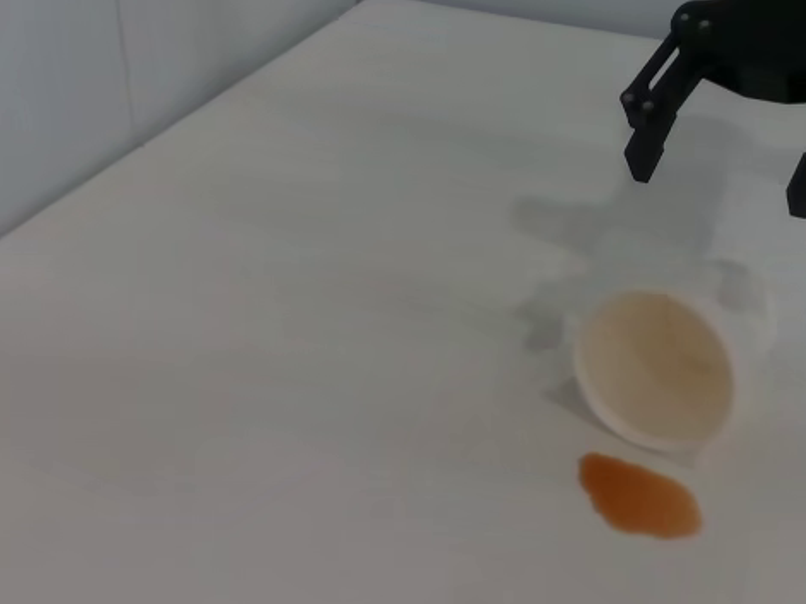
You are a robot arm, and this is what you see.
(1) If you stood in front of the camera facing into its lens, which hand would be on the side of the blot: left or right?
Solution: left
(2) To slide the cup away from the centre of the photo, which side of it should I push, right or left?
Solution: left
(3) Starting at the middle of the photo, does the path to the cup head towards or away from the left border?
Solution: away from
